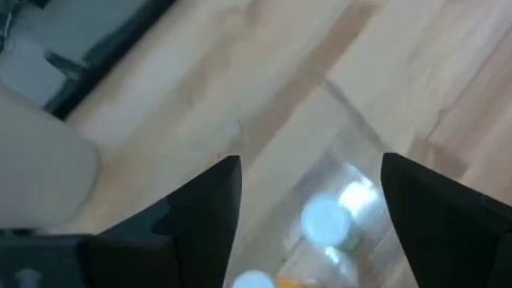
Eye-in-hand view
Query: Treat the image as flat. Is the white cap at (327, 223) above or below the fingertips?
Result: Below
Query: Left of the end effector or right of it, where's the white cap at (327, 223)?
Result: Right
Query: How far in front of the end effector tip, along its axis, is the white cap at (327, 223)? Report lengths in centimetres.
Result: 4.9 cm
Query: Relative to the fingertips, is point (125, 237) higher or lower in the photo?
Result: Lower
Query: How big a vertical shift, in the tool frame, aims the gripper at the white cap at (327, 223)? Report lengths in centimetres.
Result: Down: 6.0 cm
